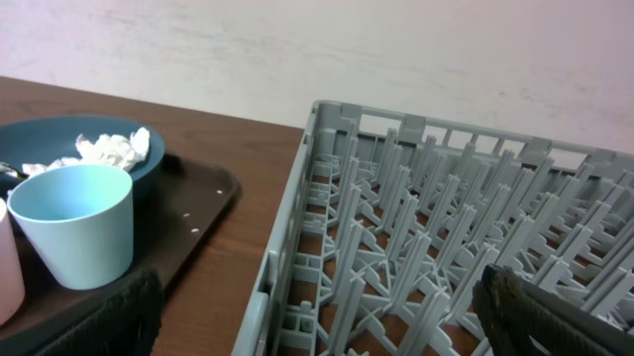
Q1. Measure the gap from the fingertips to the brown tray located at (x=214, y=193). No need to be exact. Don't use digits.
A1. Thirty-three centimetres

